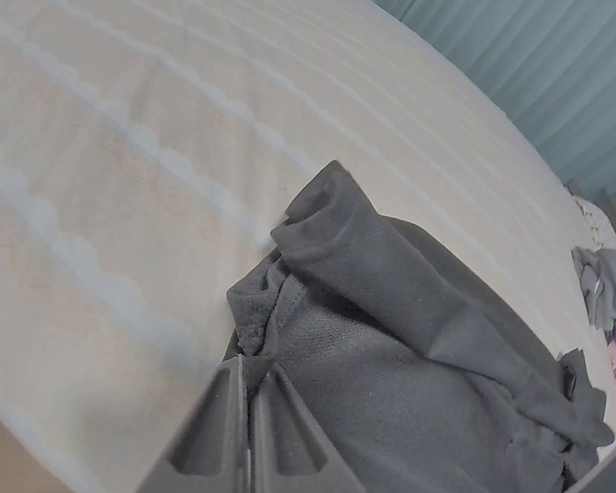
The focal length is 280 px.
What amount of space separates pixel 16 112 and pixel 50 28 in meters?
0.122

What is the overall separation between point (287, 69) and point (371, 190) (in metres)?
0.158

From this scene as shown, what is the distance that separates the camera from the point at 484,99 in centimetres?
86.6

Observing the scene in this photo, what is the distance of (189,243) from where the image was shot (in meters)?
0.133

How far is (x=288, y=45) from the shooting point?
294 mm

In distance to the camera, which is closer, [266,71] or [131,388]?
[131,388]

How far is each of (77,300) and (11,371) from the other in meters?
0.043

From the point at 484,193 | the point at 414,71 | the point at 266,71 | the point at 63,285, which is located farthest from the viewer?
the point at 414,71

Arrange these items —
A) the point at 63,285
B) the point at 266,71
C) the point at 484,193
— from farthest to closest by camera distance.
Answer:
the point at 484,193, the point at 266,71, the point at 63,285

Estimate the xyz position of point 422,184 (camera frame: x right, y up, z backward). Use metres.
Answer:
(0.119, 0.061, -0.280)

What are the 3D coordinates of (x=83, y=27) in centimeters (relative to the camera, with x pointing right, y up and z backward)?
(-19.0, 19.6, -15.2)

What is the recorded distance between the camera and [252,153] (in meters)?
0.182

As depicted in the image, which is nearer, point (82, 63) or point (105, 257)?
point (105, 257)

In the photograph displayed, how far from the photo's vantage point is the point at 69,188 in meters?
0.107

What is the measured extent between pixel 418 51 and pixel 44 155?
3.031 feet

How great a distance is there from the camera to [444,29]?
110.6cm

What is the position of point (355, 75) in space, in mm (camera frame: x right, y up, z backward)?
(72, 226, -340)

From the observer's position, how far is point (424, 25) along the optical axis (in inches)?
44.38

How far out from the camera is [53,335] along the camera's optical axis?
8.3 cm

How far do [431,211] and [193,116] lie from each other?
0.745 feet

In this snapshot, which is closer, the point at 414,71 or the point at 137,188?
the point at 137,188

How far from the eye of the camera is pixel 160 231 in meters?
0.127
